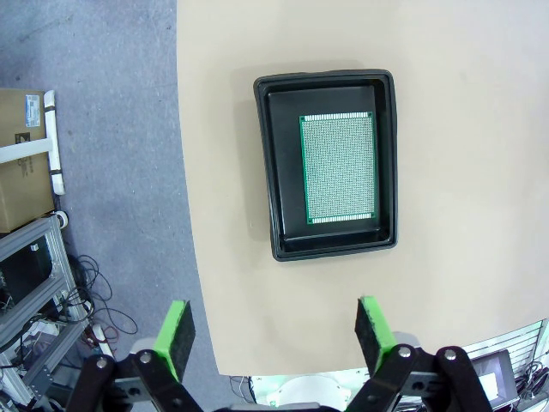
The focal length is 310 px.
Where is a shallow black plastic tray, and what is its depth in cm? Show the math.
Pixel: (285, 96)
Endpoints: (266, 169), (396, 154)
Size in the image = sqrt((396 - 266)^2 + (169 - 154)^2) = 131 px
True size: about 13.3 cm
Distance from the camera = focal length * true size / size in the image = 310 * 13.3 / 131 = 31.5 cm
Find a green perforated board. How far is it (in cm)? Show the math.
Pixel: (338, 141)
Endpoints: (336, 113), (343, 220)
Size in the image = sqrt((343 - 336)^2 + (220 - 113)^2) = 107 px
True size: about 11.9 cm
Distance from the camera = focal length * true size / size in the image = 310 * 11.9 / 107 = 34.5 cm
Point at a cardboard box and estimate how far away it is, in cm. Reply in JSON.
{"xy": [26, 186], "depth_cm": 100.9}
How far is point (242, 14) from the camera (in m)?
0.281
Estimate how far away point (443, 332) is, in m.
0.404
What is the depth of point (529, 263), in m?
0.372
